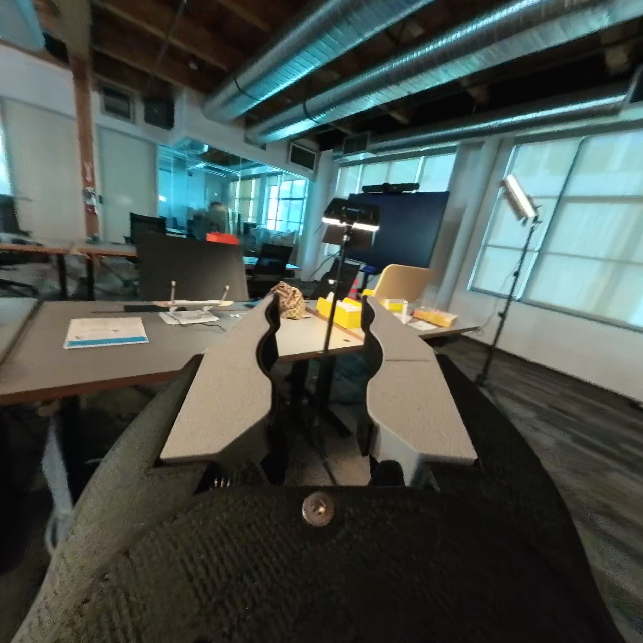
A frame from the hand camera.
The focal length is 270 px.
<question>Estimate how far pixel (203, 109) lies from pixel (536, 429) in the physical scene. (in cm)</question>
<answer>639.5 cm</answer>
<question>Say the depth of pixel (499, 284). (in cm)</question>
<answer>397.2 cm</answer>
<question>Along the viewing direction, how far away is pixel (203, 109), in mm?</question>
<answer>4678 mm</answer>
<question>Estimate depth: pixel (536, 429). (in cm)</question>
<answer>210.5 cm</answer>
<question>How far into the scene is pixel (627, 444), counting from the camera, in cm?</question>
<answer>213.9 cm</answer>
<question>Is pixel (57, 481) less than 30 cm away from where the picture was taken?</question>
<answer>No</answer>
